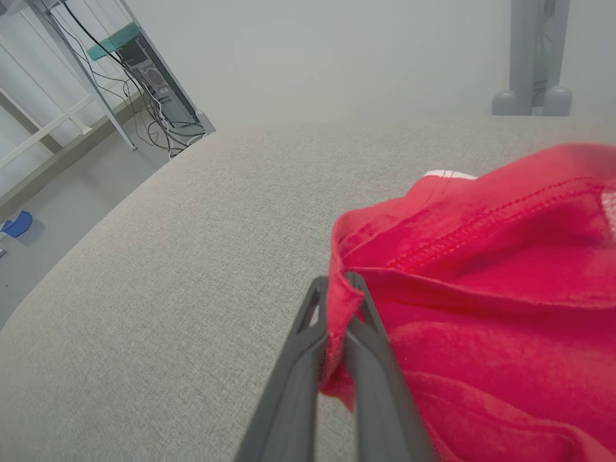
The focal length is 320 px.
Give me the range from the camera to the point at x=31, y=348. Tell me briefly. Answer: Seen from the camera, the point at x=31, y=348 lies at a depth of 33.2 centimetres.
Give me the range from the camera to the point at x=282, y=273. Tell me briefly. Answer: Seen from the camera, the point at x=282, y=273 lies at a depth of 23.5 centimetres.
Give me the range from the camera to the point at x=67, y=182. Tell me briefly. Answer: Seen from the camera, the point at x=67, y=182 lies at a depth of 177.1 centimetres.
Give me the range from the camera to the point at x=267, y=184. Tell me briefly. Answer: Seen from the camera, the point at x=267, y=184 lies at a depth of 33.5 centimetres.
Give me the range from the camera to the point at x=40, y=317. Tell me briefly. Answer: Seen from the camera, the point at x=40, y=317 lies at a depth of 36.6 centimetres.
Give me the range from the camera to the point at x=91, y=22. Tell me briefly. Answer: Seen from the camera, the point at x=91, y=22 lies at a depth of 156.9 centimetres.
